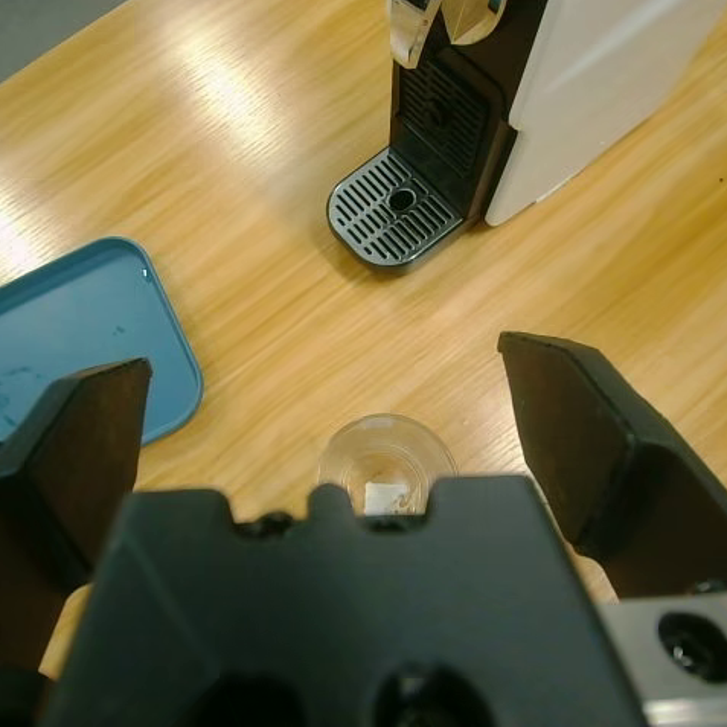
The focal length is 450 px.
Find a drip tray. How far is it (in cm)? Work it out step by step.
Position in the image: (386, 212)
Edge pixels: (354, 251), (424, 181)
Span in pixels = sqrt((424 - 354)^2 + (251 - 181)^2) = 99 px
Physical span: about 7.4 cm
Depth = focal length * physical span / span in pixels = 450 * 7.4 / 99 = 33.6 cm
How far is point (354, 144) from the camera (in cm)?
37.2
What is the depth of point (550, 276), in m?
0.329
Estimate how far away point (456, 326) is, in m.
0.326
